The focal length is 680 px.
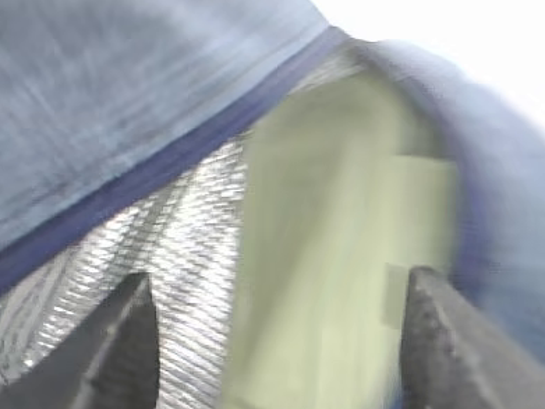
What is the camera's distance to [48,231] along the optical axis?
11.1 cm

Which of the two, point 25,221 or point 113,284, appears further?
point 113,284

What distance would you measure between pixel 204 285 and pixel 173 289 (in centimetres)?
1.6

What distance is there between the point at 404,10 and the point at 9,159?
10.43 inches

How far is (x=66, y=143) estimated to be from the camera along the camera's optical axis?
11.6cm

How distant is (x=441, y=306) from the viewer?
0.101m

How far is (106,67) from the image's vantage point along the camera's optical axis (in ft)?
0.403

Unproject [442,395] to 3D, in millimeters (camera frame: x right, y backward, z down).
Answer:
(23, -93, 26)

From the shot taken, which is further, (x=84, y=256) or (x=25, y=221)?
(x=84, y=256)

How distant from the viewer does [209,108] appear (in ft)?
0.420

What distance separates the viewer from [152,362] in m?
0.112

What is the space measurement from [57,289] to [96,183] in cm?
24.3

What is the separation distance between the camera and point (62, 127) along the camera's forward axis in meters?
0.117

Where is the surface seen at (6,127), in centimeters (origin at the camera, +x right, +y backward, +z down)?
(-4.4, -11.4, -1.3)

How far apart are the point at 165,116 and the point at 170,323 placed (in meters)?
0.213

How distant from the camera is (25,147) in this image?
0.374 feet

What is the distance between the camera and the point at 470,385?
83mm

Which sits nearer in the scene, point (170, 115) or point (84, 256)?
point (170, 115)

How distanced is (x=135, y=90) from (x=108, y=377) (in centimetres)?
5.5

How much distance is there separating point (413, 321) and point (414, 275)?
1.1 cm

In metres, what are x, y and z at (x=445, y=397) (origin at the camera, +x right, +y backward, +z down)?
(0.023, -0.092, 0.025)
